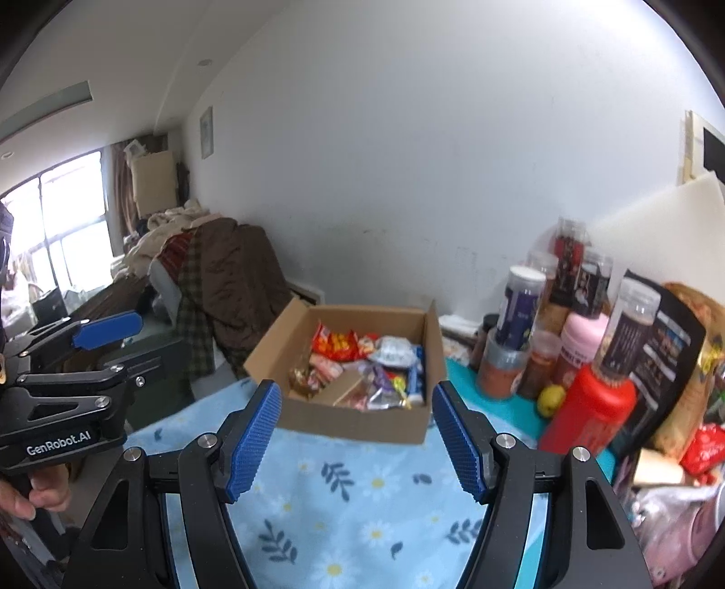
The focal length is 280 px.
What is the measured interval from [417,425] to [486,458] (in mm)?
273

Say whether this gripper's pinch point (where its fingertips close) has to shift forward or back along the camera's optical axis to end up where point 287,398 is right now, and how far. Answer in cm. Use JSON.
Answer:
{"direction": "forward", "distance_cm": 20.3}

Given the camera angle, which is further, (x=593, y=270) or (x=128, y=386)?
(x=593, y=270)

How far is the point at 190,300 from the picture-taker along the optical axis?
727 millimetres

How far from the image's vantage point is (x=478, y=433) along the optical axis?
0.081 metres

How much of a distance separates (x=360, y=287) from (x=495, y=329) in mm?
511

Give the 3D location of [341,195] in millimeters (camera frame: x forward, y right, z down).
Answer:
(782, -46, -338)

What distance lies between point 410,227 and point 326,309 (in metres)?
0.304

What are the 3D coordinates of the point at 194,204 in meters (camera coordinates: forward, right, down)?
(1.970, -1.393, -0.894)

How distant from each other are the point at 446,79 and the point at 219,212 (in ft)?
5.448

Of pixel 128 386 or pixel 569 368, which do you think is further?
pixel 569 368

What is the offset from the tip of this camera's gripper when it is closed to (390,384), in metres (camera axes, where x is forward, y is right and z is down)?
(0.265, 0.047, 0.073)

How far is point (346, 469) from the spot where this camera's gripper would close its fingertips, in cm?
25.4

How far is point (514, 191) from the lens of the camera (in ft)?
1.445

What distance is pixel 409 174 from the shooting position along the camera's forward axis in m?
0.599

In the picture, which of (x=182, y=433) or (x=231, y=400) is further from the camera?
(x=231, y=400)

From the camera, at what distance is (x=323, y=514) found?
0.258 m

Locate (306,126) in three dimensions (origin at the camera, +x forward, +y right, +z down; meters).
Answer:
(0.780, -0.169, -0.611)

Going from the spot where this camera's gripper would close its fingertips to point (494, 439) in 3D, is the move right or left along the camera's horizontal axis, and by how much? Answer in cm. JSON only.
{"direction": "right", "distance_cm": 4.4}

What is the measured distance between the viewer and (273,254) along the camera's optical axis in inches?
37.13

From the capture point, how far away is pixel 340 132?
2.276 feet

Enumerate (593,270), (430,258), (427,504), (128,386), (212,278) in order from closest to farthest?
1. (128,386)
2. (427,504)
3. (593,270)
4. (430,258)
5. (212,278)

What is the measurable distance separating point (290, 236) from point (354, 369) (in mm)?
787

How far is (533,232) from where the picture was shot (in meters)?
0.442

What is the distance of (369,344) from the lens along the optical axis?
0.487 m

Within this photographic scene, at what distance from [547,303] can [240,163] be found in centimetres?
143.9

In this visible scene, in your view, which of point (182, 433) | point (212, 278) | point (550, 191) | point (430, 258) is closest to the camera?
point (182, 433)
